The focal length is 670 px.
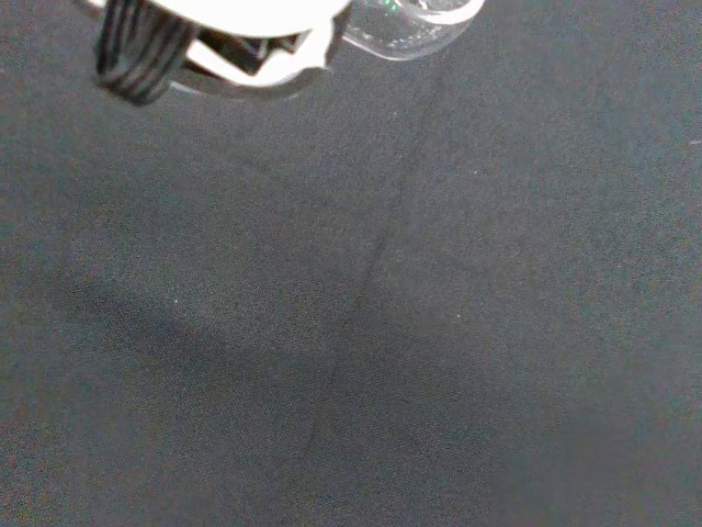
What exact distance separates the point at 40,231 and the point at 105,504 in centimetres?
7.9

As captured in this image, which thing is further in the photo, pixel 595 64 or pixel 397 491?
pixel 595 64

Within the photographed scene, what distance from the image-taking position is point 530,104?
0.27m

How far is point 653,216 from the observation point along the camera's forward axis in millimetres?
279

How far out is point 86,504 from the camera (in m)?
0.18

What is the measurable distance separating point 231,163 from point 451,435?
4.54 inches

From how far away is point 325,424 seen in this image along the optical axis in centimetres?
20.8

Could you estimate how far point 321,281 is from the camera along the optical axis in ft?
0.72

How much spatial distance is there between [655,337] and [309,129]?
15.5 centimetres

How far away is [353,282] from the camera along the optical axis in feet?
0.73

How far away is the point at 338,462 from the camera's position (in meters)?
0.21

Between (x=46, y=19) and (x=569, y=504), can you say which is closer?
(x=46, y=19)

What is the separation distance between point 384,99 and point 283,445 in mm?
128

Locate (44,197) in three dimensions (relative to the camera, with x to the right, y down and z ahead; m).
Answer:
(-0.090, -0.020, 0.197)

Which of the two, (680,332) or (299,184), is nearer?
(299,184)

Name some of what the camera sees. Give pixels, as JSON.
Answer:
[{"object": "clear weighing funnel", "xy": [410, 25]}]

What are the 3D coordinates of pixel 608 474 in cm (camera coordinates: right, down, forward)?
(9.0, 7.4, 23.9)

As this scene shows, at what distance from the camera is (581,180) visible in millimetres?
270
